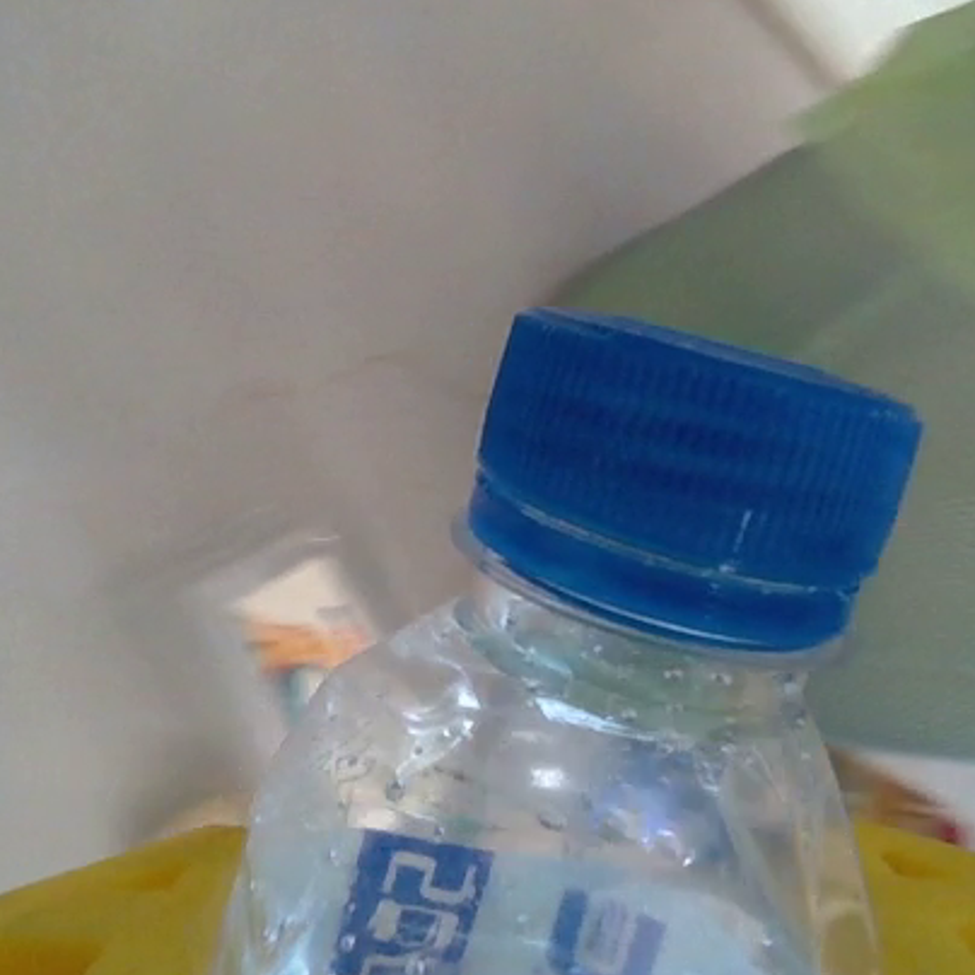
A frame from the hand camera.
the blue cap physical width (metres): 0.022
physical length of the blue cap (metres): 0.033
est. distance the bottle near (503, 918) to the blue cap near (696, 488) (metres): 0.038
